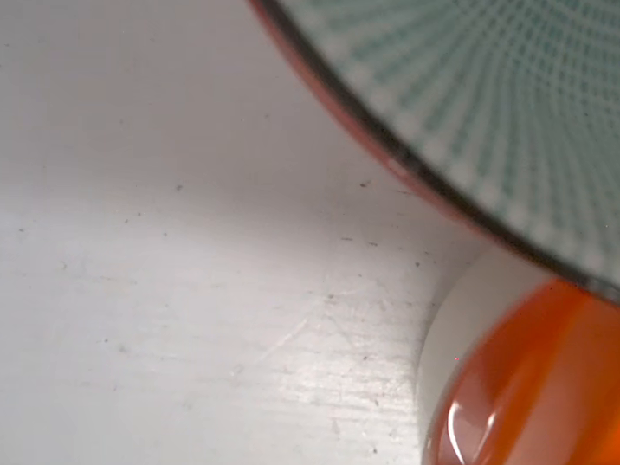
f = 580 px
1. So is the point at <284, 93> further from the camera than 7 cm, would you say?
Yes
2. Is the point at <226, 427> less than 10 cm from the camera?
No
3. Who's closer to the camera, the point at <19, 461> or the point at <261, 96>?
The point at <261, 96>
4. Distance of the point at <208, 263> from the lens? Measure in cm. A rough figure will do.
Approximately 18 cm
5. From the camera, how far is the point at <128, 268>? Measure in cm. A rough figure will do.
Approximately 18 cm
6. Distance of the point at <115, 363> from the lens? Measure in cm. A rough figure will do.
Approximately 19 cm
